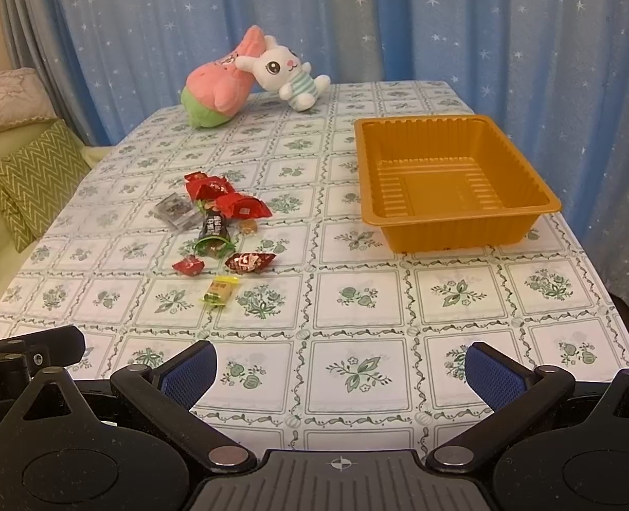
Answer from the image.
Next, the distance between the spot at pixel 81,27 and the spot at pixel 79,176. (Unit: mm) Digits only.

599

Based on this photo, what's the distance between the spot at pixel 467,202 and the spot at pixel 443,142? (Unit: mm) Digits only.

130

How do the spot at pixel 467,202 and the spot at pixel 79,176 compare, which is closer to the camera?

spot at pixel 467,202

